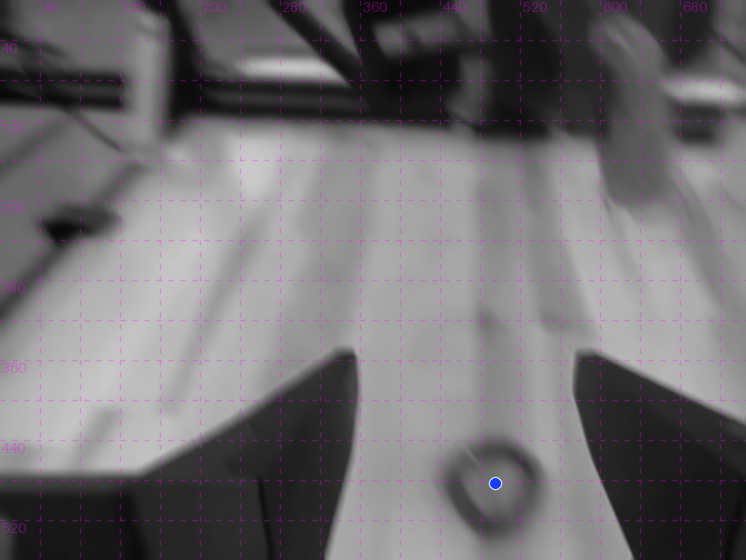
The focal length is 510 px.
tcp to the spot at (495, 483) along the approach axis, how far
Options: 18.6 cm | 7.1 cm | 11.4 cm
11.4 cm
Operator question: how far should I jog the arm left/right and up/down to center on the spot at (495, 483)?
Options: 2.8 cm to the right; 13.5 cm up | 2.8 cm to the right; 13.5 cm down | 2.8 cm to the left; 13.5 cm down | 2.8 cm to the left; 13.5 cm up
2.8 cm to the right; 13.5 cm down
